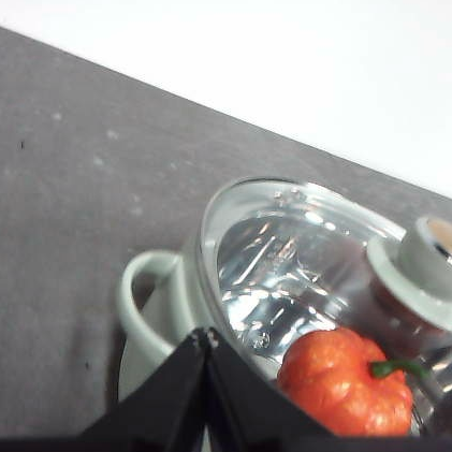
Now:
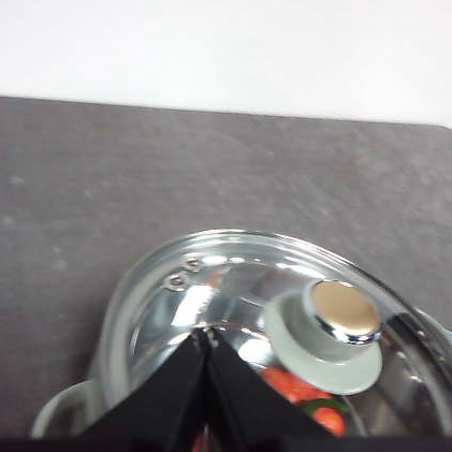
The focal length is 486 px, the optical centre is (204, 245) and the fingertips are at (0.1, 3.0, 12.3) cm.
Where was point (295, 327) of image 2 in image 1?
[402, 261]
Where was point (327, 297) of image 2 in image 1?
[442, 231]
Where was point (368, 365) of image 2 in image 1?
out of view
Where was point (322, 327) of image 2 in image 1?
[438, 251]
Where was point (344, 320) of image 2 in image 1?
out of view
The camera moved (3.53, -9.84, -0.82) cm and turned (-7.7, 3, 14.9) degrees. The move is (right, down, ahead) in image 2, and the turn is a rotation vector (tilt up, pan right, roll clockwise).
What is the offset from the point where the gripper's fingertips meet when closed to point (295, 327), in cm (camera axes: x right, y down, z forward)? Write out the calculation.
Match in image 1: (402, 261)
Lens distortion: small
Corrected for the turn = (402, 261) rotated by (7.7, -3, -14.9) degrees = (364, 149)
Disparity in y = 149 − 327 = -178 px
Pixels from centre = 149 − 245 = -96 px
Depth = (focal length × move down − pixels from centre × move ahead) / disparity = (486 × (-9.84) − (-96) × (-0.82)) / (-178) = (-4782.24 − 78.72) / (-178) = -4860.96 / (-178) = 27.3 cm
Right of the camera = (x − centre x) × depth / focal length = (295 − 204) × 27.3 / 486 = 5.1 cm
Down from the camera = (y − centre y) × depth / focal length = (327 − 245) × 27.3 / 486 = 4.6 cm
From the fingertips = (right, down, depth) − fingertips = (5.1, 4.6, 27.3) − (0.1, 3.0, 12.3) = (5.0, 1.6, 15.0) cm
Between the fingers? no
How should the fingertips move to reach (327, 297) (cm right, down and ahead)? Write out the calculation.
Match in image 1: (442, 231)
Lens distortion: small
Corrected for the turn = (442, 231) rotated by (7.7, -3, -14.9) degrees = (396, 109)
Disparity in y = 109 − 297 = -188 px
Pixels from centre = 109 − 245 = -136 px
Depth = (focal length × move down − pixels from centre × move ahead) / disparity = (486 × (-9.84) − (-136) × (-0.82)) / (-188) = (-4782.24 − 111.52) / (-188) = -4893.76 / (-188) = 26.0 cm
Right of the camera = (x − centre x) × depth / focal length = (327 − 204) × 26.0 / 486 = 6.6 cm
Down from the camera = (y − centre y) × depth / focal length = (297 − 245) × 26.0 / 486 = 2.8 cm
From the fingertips = (right, down, depth) − fingertips = (6.6, 2.8, 26.0) − (0.1, 3.0, 12.3) = (6.5, -0.2, 13.7) cm
Between the fingers? no
